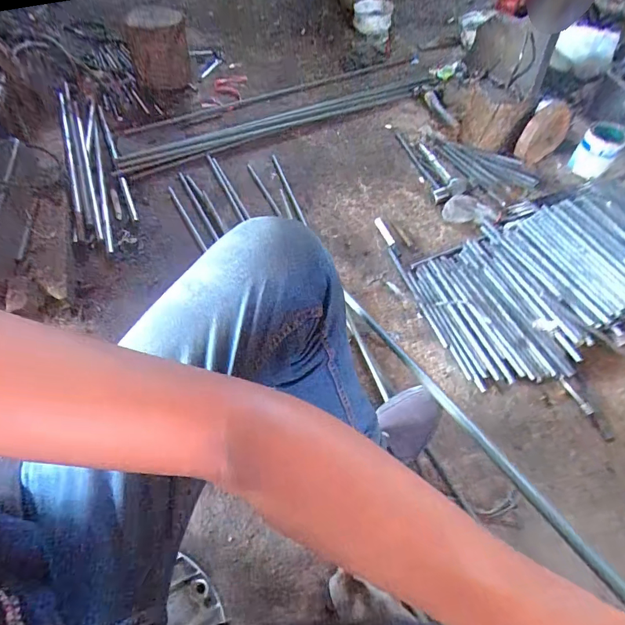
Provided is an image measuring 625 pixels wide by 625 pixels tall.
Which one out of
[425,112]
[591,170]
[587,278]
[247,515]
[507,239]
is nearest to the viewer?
[247,515]

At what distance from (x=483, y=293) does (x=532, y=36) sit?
673mm

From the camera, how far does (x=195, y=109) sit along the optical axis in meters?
1.375

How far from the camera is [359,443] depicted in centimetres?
25.6

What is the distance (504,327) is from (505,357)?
0.074m

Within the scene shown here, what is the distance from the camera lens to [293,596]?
648 mm

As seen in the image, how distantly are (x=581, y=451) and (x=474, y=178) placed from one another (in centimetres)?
78.8

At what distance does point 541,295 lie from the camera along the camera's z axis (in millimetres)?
965

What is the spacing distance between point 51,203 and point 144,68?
41.85 inches

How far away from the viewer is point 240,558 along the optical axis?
2.226 feet

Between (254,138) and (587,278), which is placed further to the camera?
(254,138)

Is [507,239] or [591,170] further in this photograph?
[591,170]

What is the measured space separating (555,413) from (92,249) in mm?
1164

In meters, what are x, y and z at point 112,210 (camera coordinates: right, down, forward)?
(-0.582, -0.296, 1.194)

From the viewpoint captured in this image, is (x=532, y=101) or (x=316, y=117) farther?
(x=316, y=117)

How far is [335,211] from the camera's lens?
1159 millimetres

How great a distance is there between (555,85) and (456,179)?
22.85 inches

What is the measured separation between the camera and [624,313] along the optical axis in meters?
0.897

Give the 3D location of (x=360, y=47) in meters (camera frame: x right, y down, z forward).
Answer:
(0.186, -1.016, 1.578)

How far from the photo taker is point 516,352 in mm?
894

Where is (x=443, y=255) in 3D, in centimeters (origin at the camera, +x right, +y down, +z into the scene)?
(34.1, -14.8, 106.7)

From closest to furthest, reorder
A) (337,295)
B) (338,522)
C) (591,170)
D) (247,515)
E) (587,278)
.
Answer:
1. (338,522)
2. (337,295)
3. (247,515)
4. (587,278)
5. (591,170)

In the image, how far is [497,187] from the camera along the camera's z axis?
1200mm
